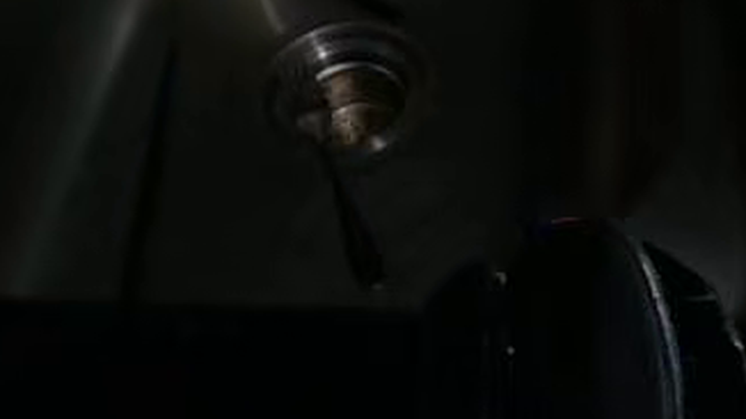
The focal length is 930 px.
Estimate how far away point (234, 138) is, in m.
0.541
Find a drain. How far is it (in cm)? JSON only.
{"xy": [348, 83], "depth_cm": 56.3}
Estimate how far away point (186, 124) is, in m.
0.543
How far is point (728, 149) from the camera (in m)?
0.250
